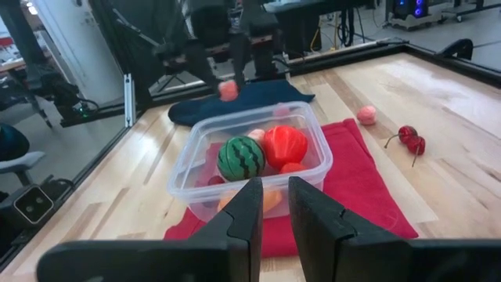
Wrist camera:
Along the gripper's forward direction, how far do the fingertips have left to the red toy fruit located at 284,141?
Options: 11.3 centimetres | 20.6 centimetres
20.6 centimetres

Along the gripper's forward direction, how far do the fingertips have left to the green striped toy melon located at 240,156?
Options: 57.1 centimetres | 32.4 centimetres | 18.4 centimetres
18.4 centimetres

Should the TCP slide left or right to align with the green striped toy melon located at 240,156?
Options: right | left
left

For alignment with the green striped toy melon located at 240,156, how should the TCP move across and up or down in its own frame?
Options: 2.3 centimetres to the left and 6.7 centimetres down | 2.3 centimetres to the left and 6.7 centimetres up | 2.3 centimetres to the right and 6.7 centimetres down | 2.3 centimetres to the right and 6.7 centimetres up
2.3 centimetres to the left and 6.7 centimetres down

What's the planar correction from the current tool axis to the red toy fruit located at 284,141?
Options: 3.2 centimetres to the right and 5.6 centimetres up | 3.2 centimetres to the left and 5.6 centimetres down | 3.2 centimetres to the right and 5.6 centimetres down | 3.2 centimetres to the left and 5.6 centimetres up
3.2 centimetres to the right and 5.6 centimetres down

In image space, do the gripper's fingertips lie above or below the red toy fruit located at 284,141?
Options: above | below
below

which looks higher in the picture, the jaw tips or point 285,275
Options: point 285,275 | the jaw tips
the jaw tips

